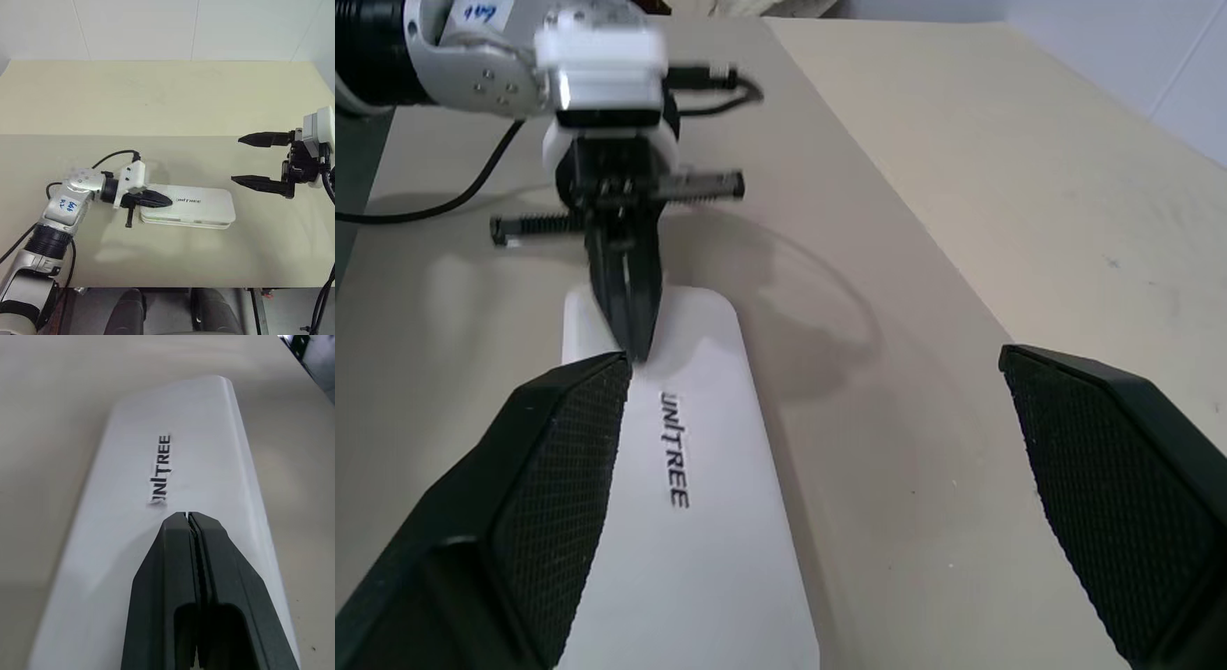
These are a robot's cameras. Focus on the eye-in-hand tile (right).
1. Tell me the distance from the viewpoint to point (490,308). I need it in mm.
298 millimetres from the camera.
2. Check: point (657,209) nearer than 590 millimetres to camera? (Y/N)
Y
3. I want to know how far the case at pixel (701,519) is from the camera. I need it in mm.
Roughly 217 millimetres.
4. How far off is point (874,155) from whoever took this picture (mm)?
Looks like 476 millimetres.
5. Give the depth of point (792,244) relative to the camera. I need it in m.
I'd say 0.377 metres.
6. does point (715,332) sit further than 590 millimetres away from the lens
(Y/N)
N
